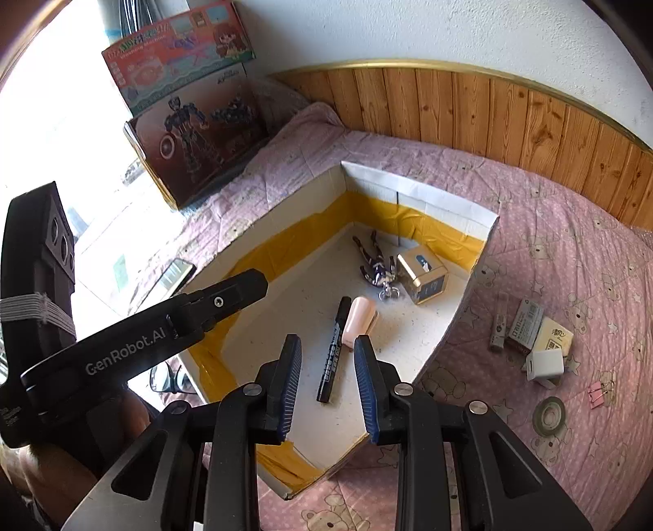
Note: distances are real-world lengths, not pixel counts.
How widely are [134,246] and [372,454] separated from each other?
813 millimetres

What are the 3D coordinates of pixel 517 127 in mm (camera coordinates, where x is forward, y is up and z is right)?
(361, 334, 428)

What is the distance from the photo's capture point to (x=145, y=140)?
46.4cm

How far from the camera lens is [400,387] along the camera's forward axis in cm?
8.0

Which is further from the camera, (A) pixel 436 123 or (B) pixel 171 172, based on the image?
(B) pixel 171 172

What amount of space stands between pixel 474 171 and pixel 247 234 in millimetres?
490

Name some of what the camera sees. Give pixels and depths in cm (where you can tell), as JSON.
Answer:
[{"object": "pale pink case", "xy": [359, 321], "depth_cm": 26.8}, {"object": "pink binder clip", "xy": [598, 394]}, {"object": "shallow cardboard box", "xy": [412, 191], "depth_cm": 27.4}, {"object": "white cube-shaped charger", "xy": [545, 363]}, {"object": "gold tin", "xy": [422, 273], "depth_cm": 27.5}, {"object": "toy carton", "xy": [196, 130], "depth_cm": 58.9}]

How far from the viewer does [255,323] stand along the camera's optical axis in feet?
1.11

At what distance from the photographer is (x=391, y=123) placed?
58.8cm

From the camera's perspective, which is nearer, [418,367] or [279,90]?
[418,367]

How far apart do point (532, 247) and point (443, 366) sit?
0.26 meters

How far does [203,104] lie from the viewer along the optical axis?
562 mm

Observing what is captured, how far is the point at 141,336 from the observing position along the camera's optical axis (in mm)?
64

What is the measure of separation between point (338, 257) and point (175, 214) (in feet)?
1.83

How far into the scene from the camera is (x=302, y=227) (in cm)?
32.9

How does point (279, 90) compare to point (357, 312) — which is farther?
point (279, 90)

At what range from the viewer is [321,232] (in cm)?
36.0

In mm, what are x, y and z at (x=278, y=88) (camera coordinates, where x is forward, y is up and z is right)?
(658, 630, -158)
